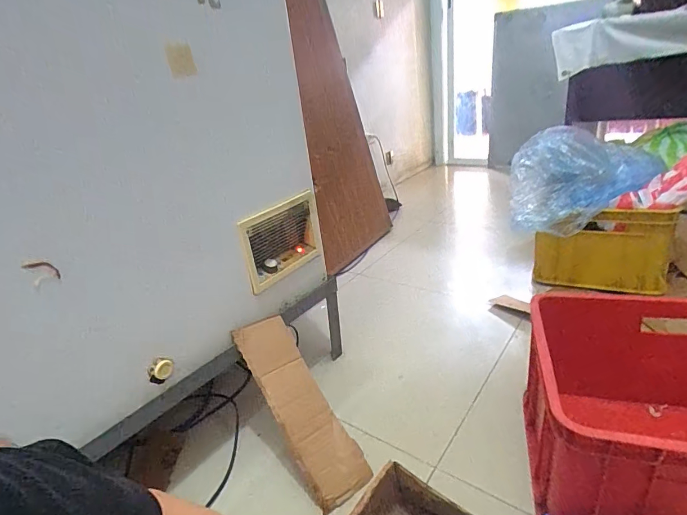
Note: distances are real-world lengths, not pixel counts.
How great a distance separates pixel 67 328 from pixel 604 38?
5.629 ft

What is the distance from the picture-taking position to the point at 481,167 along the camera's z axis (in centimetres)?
261.2

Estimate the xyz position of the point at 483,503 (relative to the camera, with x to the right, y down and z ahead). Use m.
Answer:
(0.251, 0.440, 0.734)

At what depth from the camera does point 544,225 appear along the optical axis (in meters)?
1.159

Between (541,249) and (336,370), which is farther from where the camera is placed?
(541,249)

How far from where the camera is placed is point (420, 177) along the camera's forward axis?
2.621 m

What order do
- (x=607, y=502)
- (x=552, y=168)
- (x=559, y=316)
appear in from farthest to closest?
(x=552, y=168) → (x=559, y=316) → (x=607, y=502)

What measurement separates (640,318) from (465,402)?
375 millimetres

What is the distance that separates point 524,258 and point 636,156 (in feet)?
1.482

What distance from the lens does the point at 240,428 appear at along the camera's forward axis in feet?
3.014

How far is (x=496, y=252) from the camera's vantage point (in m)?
1.576

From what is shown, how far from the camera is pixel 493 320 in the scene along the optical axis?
1.195 m

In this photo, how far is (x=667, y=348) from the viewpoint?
2.565ft

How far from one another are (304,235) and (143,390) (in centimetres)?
45.5

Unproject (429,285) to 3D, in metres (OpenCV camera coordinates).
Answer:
(0.305, 0.101, 1.462)

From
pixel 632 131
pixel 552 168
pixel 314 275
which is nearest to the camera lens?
pixel 314 275

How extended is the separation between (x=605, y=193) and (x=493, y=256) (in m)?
0.524

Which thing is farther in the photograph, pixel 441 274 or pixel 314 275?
pixel 441 274

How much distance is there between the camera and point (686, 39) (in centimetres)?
140.3

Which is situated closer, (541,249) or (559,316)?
(559,316)

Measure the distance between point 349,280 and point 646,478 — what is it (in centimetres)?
106.2

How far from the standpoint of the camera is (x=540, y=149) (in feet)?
3.971

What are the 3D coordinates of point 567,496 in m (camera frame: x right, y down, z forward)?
(0.333, 0.355, 0.609)
